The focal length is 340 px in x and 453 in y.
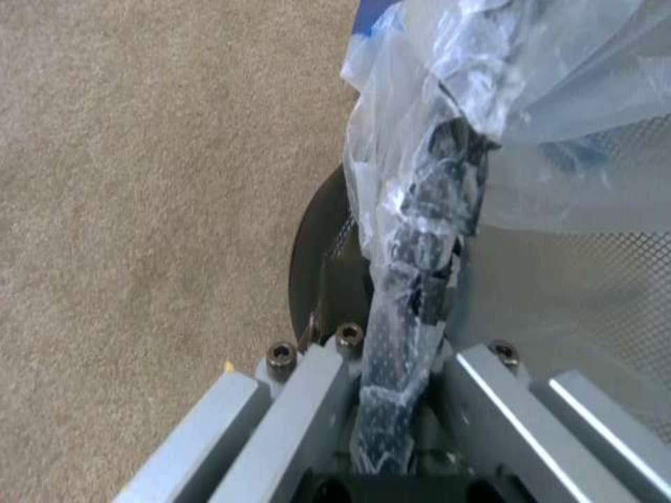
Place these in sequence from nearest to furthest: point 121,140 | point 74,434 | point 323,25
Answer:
point 74,434
point 121,140
point 323,25

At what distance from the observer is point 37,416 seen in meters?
0.328

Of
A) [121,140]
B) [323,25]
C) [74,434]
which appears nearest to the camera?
[74,434]

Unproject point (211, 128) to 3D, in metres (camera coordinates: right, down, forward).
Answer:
(-0.140, -0.106, 0.385)

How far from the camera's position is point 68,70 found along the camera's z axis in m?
0.377

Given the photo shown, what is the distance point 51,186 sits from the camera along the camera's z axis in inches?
14.11

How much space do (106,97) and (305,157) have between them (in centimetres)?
22.7

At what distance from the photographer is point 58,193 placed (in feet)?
1.175

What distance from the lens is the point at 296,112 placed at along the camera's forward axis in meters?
0.399

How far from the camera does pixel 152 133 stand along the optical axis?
0.377 metres

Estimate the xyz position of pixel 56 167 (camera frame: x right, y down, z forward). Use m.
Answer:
(-0.298, -0.070, 0.362)

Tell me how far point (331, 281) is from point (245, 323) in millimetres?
258

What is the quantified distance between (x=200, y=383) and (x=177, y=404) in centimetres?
2.7

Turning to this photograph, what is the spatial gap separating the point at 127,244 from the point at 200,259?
0.076m

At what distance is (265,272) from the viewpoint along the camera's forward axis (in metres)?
0.371

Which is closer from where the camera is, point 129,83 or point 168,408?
point 168,408

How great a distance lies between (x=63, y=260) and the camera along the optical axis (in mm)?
350

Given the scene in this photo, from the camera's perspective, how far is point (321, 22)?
42.2 cm

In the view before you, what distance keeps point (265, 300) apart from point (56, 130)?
26.7 cm

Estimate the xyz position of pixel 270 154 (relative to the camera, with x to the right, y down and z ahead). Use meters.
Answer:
(-0.074, -0.085, 0.389)

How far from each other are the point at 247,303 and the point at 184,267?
0.072 metres

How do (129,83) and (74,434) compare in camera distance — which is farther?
(129,83)
